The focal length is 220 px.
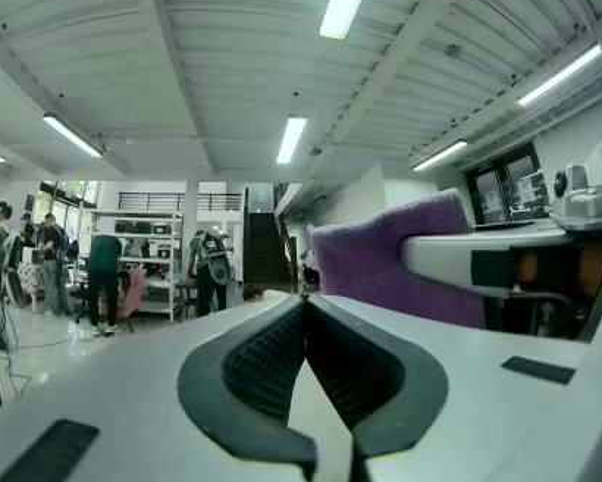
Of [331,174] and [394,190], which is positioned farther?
[331,174]

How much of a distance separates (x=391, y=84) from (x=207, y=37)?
2.09 m

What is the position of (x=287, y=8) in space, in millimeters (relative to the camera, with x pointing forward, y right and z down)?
(1124, -116, -1790)

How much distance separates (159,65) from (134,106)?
904 mm

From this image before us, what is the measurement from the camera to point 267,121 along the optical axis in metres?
2.81

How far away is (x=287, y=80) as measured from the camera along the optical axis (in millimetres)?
2003

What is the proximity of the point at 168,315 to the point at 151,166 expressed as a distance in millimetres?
2993

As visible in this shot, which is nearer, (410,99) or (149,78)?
(149,78)

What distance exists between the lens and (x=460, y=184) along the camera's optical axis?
15.524ft

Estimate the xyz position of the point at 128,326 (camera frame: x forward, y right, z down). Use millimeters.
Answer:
(2924, -2586, 1440)

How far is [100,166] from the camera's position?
334.7 cm

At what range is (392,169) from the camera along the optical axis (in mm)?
4244

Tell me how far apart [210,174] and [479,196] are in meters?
6.40

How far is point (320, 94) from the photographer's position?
228.6 centimetres

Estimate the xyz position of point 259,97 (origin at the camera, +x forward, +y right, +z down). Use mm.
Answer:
(2271, -521, -1707)

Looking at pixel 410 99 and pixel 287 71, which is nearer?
pixel 287 71

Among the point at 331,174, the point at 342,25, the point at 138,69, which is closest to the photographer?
the point at 342,25

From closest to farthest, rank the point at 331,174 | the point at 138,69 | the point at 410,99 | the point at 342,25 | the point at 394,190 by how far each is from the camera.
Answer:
the point at 342,25 < the point at 138,69 < the point at 410,99 < the point at 394,190 < the point at 331,174

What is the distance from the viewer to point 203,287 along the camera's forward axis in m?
3.45

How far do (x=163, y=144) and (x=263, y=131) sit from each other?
69.71 inches

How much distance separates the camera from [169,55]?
130.4 cm

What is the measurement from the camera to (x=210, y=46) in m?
1.44

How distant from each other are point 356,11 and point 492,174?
5.25 m
